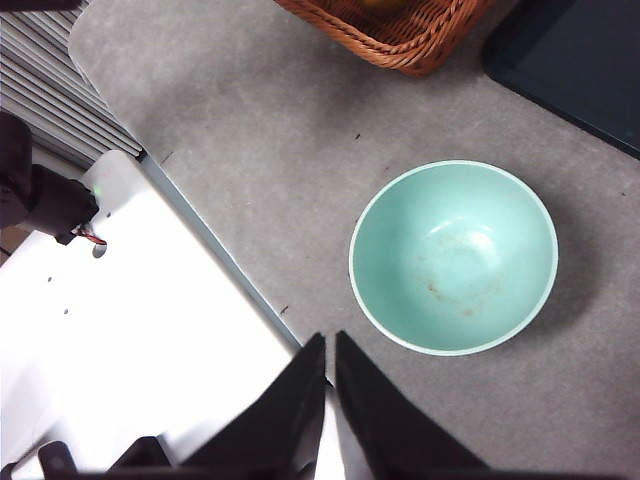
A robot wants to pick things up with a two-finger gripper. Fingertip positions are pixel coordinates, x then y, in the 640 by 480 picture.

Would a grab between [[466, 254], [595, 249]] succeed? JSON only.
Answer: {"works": true}

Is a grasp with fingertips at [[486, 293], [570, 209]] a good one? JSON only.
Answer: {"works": false, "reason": "slips"}

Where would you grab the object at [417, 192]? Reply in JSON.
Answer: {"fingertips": [[483, 246], [559, 212]]}

